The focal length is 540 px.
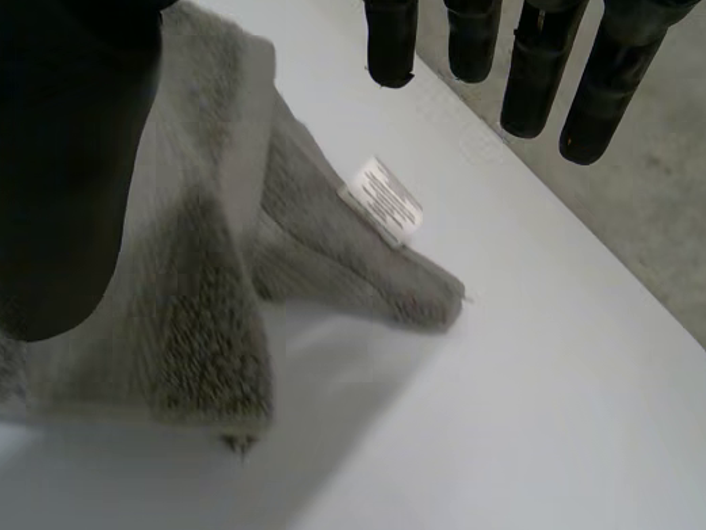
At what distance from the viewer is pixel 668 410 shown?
0.440m

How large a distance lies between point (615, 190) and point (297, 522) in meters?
0.599

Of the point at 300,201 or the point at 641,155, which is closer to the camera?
the point at 300,201

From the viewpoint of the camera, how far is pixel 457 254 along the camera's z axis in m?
0.380

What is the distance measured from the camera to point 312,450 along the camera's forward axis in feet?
0.662

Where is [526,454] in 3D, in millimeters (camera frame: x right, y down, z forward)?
(91, 100, 277)

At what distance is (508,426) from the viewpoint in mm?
282

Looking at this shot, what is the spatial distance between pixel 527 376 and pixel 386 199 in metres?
0.139

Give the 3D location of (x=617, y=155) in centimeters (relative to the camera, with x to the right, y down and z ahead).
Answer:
(31.6, -13.2, 62.9)

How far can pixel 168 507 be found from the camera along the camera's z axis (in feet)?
0.524

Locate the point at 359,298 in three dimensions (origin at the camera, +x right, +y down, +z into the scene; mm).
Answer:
(4, 17, 272)

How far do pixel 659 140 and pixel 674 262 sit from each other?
0.485ft

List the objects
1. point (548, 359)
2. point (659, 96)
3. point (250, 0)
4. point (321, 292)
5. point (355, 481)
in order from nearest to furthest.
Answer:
point (355, 481) < point (321, 292) < point (548, 359) < point (250, 0) < point (659, 96)

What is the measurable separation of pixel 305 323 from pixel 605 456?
0.717ft

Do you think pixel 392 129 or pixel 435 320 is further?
pixel 392 129

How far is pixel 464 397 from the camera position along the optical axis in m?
0.273

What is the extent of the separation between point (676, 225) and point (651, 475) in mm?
376

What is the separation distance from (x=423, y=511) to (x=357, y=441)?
0.039 metres

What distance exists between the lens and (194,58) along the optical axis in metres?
0.225

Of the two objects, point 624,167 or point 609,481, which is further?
point 624,167

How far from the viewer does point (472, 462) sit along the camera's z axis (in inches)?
9.80

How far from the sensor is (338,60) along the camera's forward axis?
507 millimetres

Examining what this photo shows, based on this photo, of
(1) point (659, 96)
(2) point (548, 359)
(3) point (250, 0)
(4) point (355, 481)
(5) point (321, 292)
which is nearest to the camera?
(4) point (355, 481)
